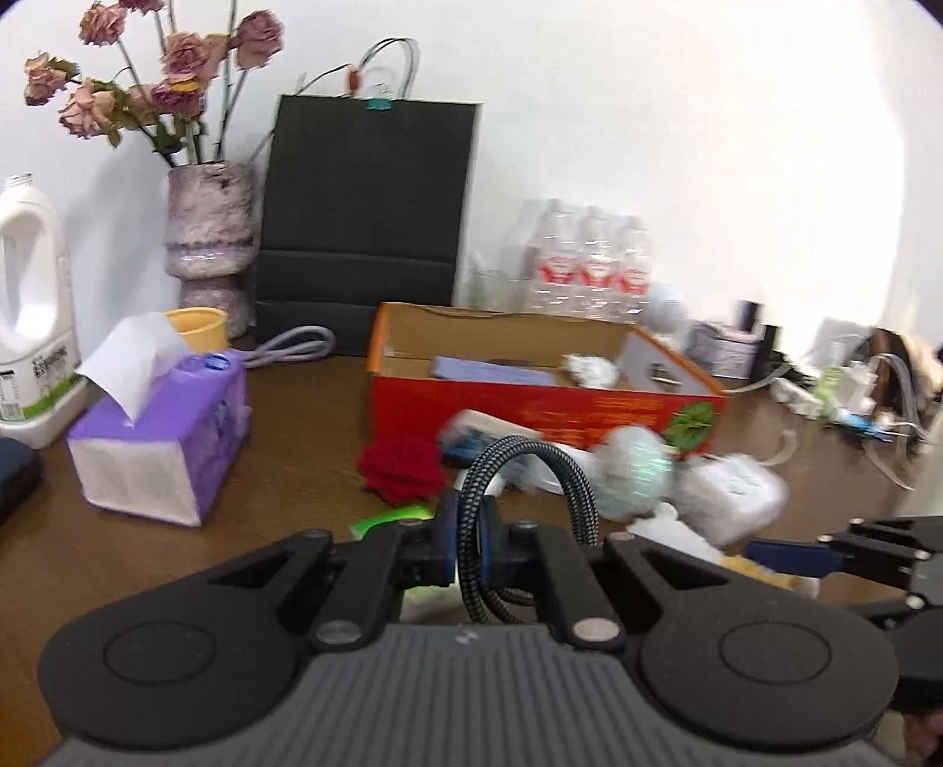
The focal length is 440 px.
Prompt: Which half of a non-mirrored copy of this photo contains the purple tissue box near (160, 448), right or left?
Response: left

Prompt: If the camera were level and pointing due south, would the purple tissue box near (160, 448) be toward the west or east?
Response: east

